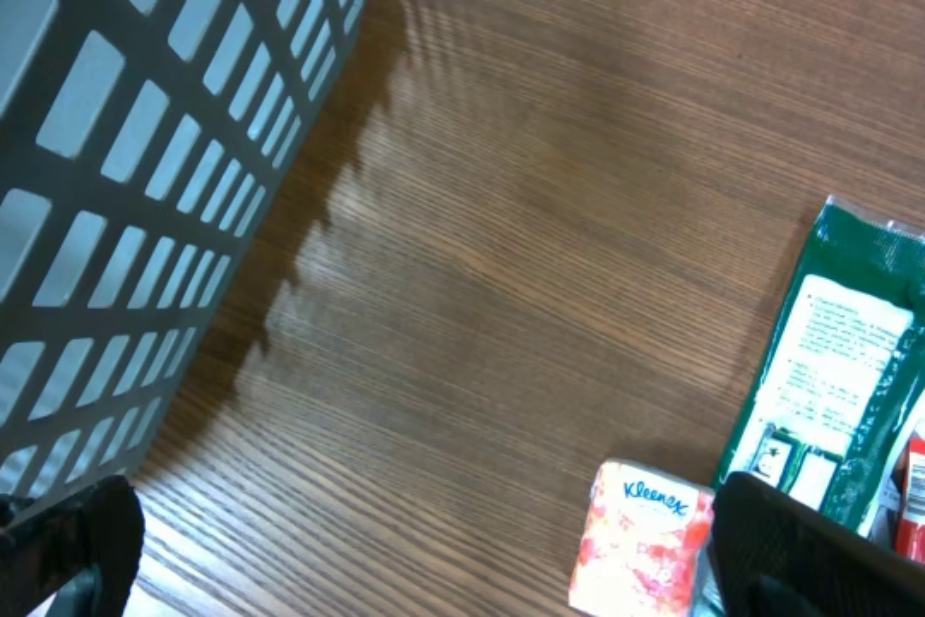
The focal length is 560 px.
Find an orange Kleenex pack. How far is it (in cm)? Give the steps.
Pixel: (644, 540)
Edge pixels: (583, 532), (696, 558)
Apparent span = √((696 − 583)² + (558 − 532)²) = 116 px
Real span ≈ 5.3 cm
Distance from the camera = focal length × real span ÷ apparent span = 560 × 5.3 ÷ 116 = 25.6 cm
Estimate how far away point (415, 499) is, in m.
0.297
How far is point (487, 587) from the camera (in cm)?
29.3
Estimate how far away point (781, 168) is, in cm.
29.9
